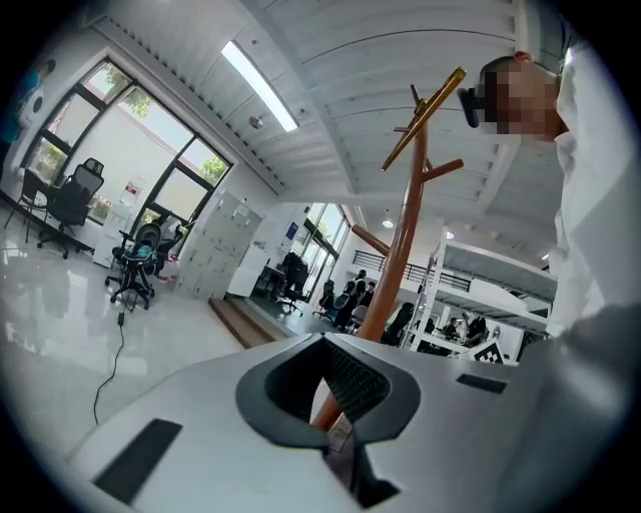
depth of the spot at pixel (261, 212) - 3.39 metres
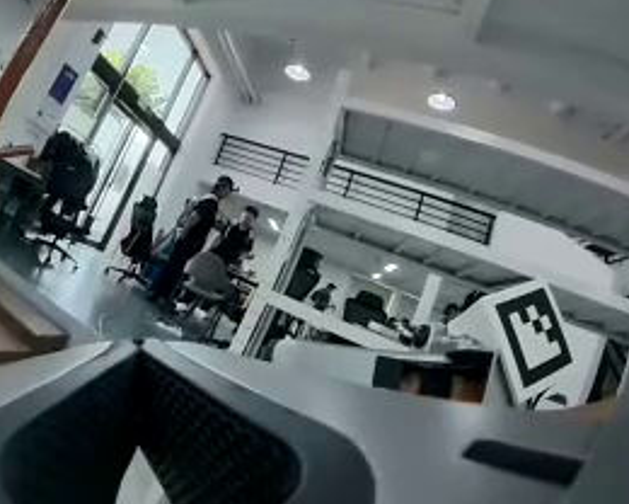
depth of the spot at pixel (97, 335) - 2.23 metres
